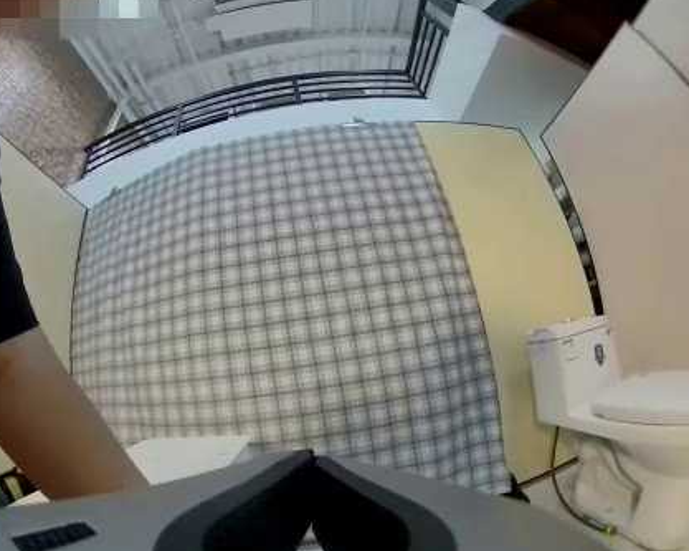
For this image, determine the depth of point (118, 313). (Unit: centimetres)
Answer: 83.6 centimetres.
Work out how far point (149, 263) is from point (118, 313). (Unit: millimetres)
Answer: 267 millimetres.
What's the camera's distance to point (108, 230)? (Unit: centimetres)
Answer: 101.5 centimetres.
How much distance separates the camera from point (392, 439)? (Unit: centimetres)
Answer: 71.0 centimetres.
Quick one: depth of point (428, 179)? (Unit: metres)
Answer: 1.122 metres.
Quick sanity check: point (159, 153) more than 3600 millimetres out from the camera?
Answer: No.
